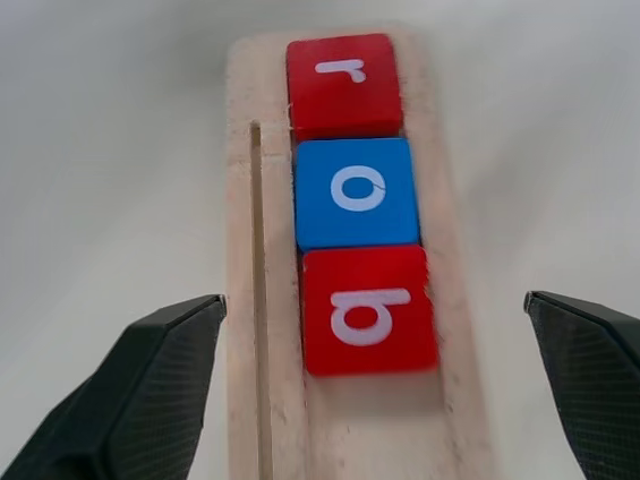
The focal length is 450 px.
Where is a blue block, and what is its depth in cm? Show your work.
Position in the image: (353, 183)
Edges: (296, 196), (413, 188)
Span in the image = √((413 - 296)² + (196 - 188)²) = 117 px
Real span ≈ 3.1 cm
Distance = focal length · real span / span in the image = 450 · 3.1 / 117 = 11.9 cm
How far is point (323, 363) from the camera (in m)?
0.104
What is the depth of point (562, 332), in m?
0.088
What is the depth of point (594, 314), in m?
0.078
